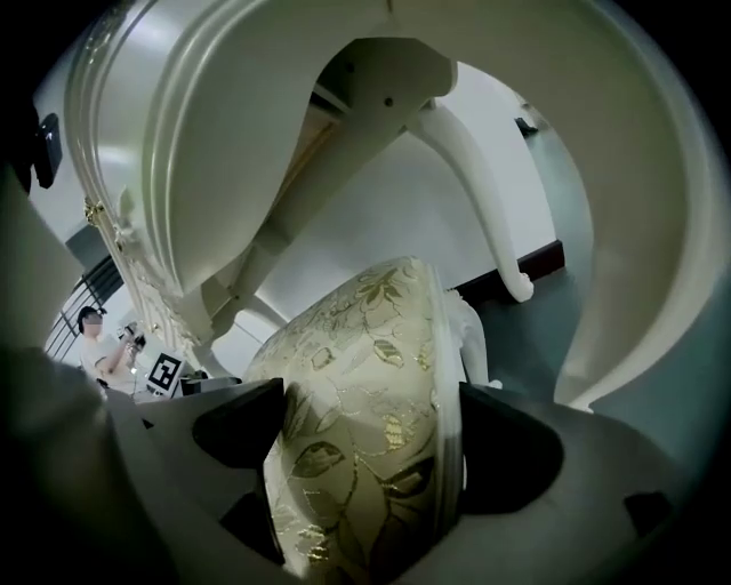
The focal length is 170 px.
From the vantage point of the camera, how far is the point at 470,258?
1.499ft

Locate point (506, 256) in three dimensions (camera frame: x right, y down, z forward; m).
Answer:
(0.317, -0.092, 0.321)

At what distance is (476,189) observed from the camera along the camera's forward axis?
0.26m

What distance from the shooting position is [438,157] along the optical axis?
12.32 inches

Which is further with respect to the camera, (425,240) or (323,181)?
(425,240)

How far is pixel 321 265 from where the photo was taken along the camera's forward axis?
0.60 meters

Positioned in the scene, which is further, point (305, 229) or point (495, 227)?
point (305, 229)

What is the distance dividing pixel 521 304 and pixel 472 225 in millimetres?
247

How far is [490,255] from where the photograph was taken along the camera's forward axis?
42.8 centimetres

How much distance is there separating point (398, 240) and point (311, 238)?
0.28 m

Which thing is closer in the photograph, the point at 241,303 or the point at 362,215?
the point at 362,215

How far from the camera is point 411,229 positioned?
1.475ft

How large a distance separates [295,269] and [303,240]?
134 mm

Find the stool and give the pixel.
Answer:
[366, 331]

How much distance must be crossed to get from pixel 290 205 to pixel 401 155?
1.017 feet

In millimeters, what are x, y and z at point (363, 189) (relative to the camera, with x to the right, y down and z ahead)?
(-6, -281, 406)

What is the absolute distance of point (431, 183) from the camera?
0.36 m

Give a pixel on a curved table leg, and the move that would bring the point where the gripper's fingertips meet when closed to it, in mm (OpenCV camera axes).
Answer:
(480, 193), offset (225, -251, 159)

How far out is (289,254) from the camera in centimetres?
58.9
